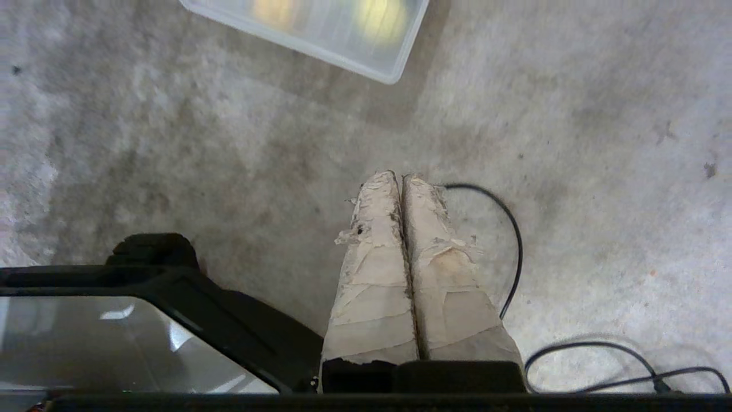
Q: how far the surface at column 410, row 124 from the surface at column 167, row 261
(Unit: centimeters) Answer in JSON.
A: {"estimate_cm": 36.7}
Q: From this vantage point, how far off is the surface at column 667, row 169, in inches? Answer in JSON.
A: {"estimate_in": 19.5}
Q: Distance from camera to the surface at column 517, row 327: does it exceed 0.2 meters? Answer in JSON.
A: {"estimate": true}
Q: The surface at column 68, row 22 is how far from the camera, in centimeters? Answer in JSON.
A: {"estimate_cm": 51.5}
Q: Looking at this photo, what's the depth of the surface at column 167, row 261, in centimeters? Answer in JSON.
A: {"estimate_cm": 47.0}
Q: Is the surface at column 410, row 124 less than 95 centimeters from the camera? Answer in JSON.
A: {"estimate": true}
